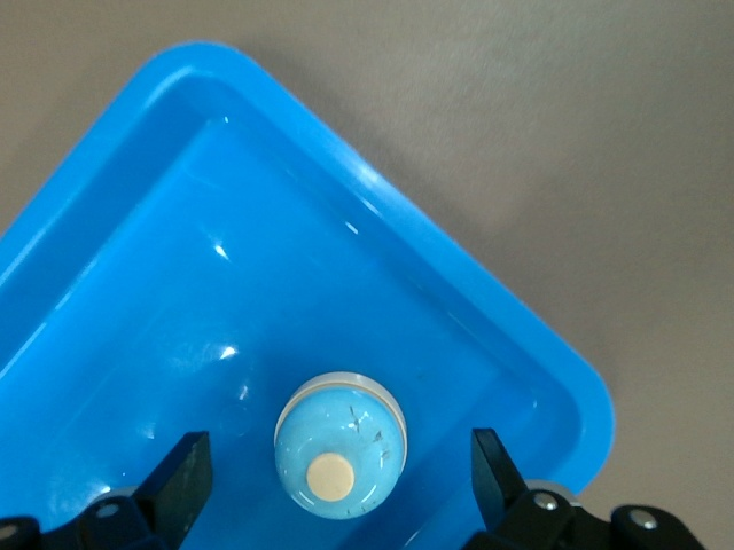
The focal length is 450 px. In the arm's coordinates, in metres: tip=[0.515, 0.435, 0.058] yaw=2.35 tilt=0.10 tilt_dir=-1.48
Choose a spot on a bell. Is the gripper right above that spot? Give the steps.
Bell: at (340, 447)
Spot straight below the gripper: (350, 406)
Gap right in the picture ≈ -0.004 m
Gap up in the picture ≈ -0.016 m
Picture right, in the arm's axes = (cos(yaw), sin(yaw)) = (cos(2.35), sin(2.35)) = (-0.703, 0.711)
Picture up, in the arm's axes = (-sin(yaw), cos(yaw)) = (-0.711, -0.703)
Move = gap right × picture right + gap up × picture up = -0.004 × (-0.703, 0.711) + (-0.016) × (-0.711, -0.703) = (0.014, 0.008) m
Goal = tip + move = (0.515, 0.435) + (0.014, 0.008) = (0.529, 0.443) m
Distance to move = √(0.014² + 0.008²) = 0.016 m
Lined up (within 0.02 m)? 0.016 < 0.02, so yes
